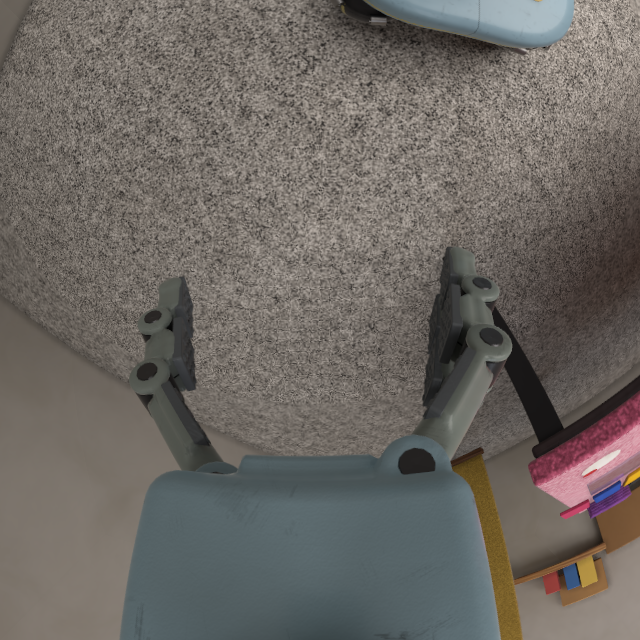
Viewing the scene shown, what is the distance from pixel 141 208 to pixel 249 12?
64.9 centimetres

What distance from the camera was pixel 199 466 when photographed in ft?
0.242

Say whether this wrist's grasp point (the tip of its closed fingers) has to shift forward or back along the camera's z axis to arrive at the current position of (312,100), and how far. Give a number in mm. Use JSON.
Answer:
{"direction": "forward", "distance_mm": 525}

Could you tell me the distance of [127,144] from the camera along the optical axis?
27.62 inches

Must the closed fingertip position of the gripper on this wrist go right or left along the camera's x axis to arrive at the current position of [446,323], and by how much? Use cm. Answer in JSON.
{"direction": "right", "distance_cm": 4.5}

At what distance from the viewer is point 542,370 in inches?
53.76

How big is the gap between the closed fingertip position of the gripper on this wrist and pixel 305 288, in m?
0.904

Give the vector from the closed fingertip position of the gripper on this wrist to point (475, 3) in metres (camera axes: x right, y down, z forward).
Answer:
(0.286, -0.561, 0.173)

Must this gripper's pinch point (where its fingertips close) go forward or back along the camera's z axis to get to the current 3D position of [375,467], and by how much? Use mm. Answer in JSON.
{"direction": "back", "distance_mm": 87}

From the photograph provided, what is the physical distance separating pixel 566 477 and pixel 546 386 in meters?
1.374

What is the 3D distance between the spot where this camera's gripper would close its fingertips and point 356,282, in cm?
90.0

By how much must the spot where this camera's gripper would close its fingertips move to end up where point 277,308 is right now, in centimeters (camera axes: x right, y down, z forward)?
(-14.4, -2.5, 95.0)

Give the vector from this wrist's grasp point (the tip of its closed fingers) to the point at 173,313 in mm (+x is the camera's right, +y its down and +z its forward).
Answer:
(-57, 12, -24)

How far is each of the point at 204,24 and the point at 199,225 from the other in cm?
59.4

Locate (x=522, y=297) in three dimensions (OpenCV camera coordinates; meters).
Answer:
(0.793, -0.088, 1.068)

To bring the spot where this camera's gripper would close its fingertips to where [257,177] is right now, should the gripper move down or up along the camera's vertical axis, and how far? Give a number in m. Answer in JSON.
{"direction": "up", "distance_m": 0.377}

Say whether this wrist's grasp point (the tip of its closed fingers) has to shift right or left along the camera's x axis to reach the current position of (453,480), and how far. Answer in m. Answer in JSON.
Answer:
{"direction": "right", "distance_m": 0.029}

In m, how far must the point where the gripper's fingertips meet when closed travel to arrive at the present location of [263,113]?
0.762

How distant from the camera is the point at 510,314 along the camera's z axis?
112.2 cm

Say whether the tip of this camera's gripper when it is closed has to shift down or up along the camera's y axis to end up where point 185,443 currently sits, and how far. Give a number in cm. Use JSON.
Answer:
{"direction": "down", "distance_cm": 4.8}
